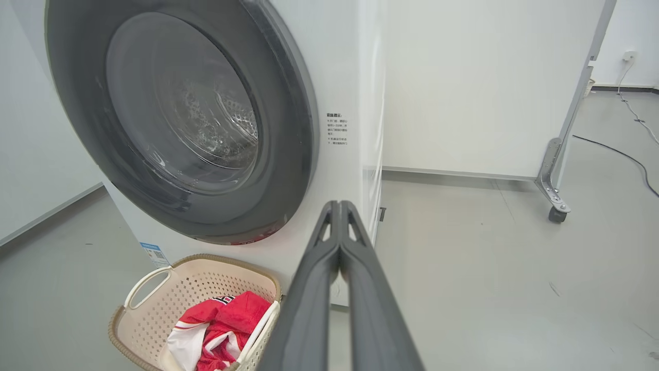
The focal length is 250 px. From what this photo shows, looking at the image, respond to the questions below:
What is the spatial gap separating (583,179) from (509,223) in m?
0.553

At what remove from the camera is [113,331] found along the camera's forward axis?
17.68 inches

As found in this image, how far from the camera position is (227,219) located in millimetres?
478

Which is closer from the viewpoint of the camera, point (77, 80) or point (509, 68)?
point (77, 80)

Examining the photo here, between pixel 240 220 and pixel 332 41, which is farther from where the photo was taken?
pixel 240 220

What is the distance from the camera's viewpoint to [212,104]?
429 millimetres

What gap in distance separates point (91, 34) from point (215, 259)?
0.465m

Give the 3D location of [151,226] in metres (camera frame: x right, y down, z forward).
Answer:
(-0.442, 0.055, 0.624)

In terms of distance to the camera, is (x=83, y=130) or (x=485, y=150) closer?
(x=83, y=130)

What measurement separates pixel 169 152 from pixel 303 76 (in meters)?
0.359

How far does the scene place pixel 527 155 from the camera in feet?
2.895

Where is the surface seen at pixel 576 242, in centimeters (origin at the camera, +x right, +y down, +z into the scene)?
(77.4, 11.6, 74.6)

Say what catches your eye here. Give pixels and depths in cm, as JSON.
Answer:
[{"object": "door", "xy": [288, 155], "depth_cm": 37.1}]

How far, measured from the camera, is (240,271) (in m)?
0.593

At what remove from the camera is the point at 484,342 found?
534 mm

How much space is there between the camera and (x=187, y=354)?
19.63 inches

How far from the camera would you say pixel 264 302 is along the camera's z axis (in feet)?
1.792

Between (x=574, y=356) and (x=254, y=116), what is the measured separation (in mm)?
778
